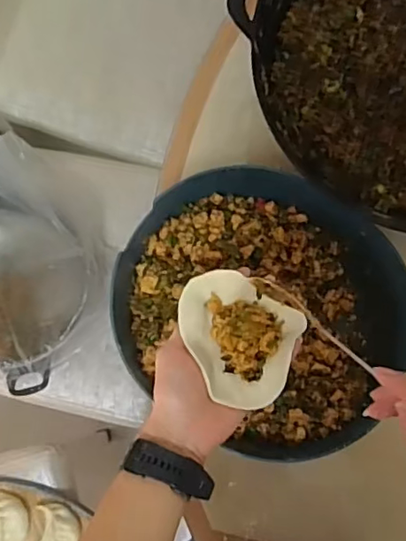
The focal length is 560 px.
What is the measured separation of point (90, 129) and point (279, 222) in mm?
558

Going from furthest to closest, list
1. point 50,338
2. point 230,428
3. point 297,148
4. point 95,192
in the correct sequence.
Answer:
point 95,192, point 50,338, point 297,148, point 230,428

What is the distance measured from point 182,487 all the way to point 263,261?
0.798 feet

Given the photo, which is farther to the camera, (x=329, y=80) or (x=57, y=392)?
(x=57, y=392)

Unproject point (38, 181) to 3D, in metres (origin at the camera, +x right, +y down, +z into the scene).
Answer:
(-0.237, -0.126, 0.877)

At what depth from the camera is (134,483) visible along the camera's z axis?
1.295 ft

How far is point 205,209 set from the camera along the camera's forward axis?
23.11 inches

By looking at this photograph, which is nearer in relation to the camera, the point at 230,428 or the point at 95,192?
the point at 230,428

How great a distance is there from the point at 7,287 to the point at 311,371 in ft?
1.79

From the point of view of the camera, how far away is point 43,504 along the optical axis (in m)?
0.87

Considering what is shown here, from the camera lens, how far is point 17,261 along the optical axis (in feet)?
3.04

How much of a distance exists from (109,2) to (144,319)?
709 millimetres

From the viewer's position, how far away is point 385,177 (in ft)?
1.93

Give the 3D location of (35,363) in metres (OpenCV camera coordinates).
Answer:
(-0.246, 0.142, 0.864)

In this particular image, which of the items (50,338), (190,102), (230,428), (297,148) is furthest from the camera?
(50,338)

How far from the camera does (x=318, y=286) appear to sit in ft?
2.03

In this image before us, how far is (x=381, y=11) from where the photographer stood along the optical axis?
626 mm

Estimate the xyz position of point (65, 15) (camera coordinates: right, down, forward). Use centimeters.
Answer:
(-22.9, -43.3, 105.3)

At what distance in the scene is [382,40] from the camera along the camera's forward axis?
0.62 meters

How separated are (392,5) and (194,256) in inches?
14.20

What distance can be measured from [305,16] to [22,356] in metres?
0.61

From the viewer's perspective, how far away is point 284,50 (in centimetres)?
58.8
